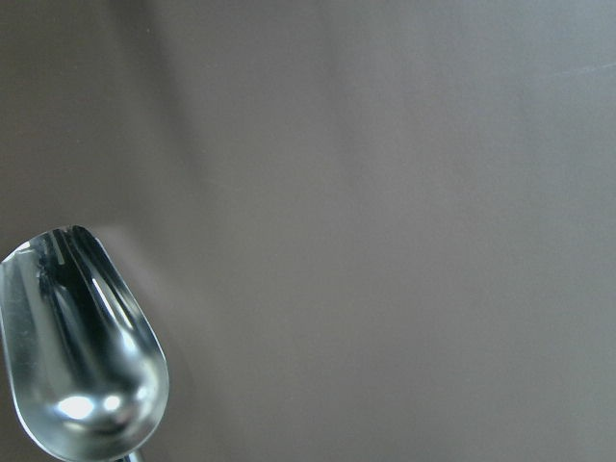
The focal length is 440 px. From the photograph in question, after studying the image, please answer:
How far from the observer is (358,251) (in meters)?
0.31

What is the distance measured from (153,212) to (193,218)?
27mm

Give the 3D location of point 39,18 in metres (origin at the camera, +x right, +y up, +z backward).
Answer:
(-0.163, 0.128, -0.269)

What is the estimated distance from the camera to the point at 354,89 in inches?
11.53

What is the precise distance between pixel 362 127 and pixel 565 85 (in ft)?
0.47

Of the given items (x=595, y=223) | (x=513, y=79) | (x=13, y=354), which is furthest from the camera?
(x=595, y=223)

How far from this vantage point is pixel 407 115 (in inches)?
11.77

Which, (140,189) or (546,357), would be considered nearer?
(140,189)

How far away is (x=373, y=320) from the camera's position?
1.063 feet

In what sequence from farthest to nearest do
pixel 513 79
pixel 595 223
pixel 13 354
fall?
pixel 595 223
pixel 513 79
pixel 13 354

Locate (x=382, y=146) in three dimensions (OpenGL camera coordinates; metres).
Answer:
(0.050, 0.056, -0.302)

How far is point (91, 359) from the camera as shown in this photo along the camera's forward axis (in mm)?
281

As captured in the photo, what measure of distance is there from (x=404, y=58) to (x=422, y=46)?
14 millimetres

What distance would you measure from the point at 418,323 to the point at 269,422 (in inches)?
5.20

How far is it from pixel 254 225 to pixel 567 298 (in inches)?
9.46

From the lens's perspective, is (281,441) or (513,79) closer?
(513,79)

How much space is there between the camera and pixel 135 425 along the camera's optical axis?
0.29 metres

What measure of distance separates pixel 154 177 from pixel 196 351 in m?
0.12

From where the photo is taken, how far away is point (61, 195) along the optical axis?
0.29 metres

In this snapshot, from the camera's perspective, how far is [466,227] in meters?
0.32

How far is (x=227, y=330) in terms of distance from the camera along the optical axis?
1.034ft

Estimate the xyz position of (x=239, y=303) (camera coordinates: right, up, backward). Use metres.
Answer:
(-0.049, -0.052, -0.313)
